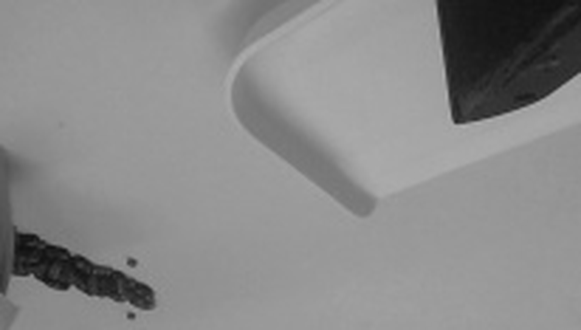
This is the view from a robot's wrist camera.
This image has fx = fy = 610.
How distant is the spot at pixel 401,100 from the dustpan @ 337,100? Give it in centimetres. Just about 2.2 cm.
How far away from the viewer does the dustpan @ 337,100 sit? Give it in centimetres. About 22.3 cm.
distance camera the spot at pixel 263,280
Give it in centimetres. Roughly 34.7 cm from the viewpoint.
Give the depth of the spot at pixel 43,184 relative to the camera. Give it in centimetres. Depth: 29.3 cm.
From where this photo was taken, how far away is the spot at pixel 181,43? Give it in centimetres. About 21.2 cm.
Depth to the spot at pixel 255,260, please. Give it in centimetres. That's 33.0 cm.
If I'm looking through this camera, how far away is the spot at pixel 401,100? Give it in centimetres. About 22.1 cm from the camera.
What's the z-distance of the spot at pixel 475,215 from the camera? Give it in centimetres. It's roughly 27.6 cm from the lens.
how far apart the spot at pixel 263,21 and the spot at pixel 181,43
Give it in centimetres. Close to 3.8 cm.
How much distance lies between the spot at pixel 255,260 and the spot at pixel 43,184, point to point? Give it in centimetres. Close to 11.7 cm.
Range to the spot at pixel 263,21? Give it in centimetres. Close to 18.9 cm.
